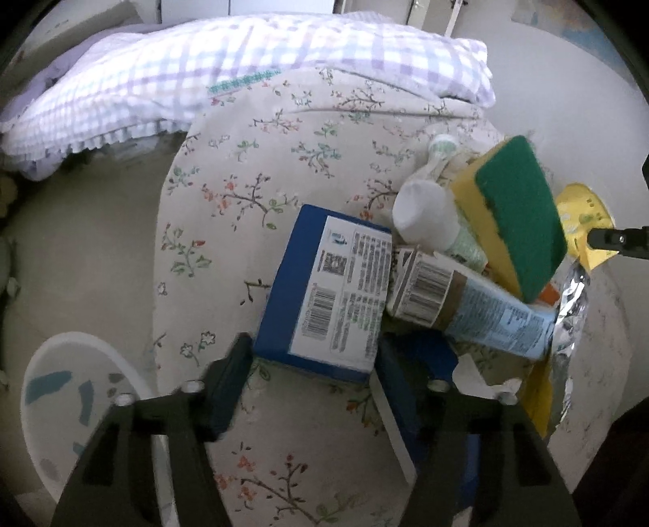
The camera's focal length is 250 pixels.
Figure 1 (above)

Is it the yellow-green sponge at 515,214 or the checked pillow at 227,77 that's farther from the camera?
The checked pillow.
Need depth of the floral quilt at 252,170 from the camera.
Around 0.173 m.
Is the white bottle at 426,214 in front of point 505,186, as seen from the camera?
No.
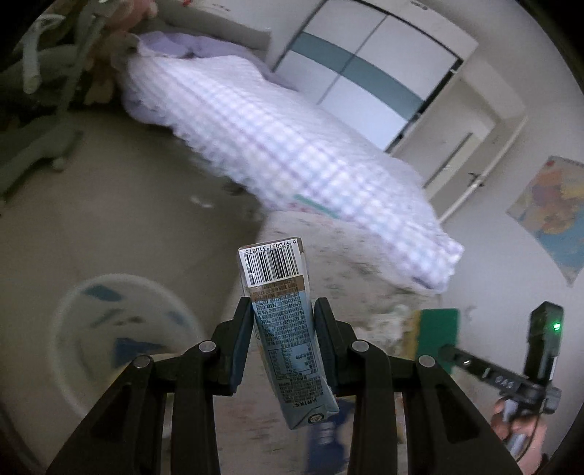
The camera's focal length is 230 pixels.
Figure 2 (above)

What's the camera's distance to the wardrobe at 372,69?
Around 1.407 m.
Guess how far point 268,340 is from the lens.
Around 0.104 m.
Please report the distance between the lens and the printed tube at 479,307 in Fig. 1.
Around 0.089 m.
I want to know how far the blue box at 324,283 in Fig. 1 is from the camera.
Around 0.111 m.
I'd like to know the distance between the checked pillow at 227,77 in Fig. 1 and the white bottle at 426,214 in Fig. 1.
Around 0.321 m.
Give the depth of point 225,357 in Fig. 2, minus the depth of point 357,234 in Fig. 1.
-0.050 m.
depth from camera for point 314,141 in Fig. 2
Around 0.469 m.
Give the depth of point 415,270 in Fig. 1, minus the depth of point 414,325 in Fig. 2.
-0.135 m.
